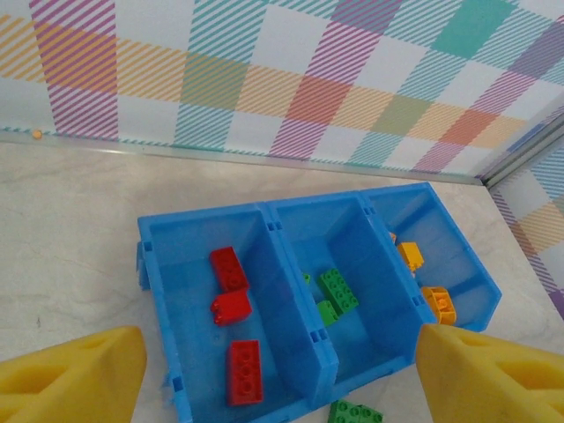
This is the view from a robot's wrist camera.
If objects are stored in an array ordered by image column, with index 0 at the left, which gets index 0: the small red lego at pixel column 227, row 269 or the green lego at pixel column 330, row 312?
the small red lego
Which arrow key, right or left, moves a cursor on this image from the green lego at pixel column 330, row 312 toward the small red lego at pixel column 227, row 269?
left
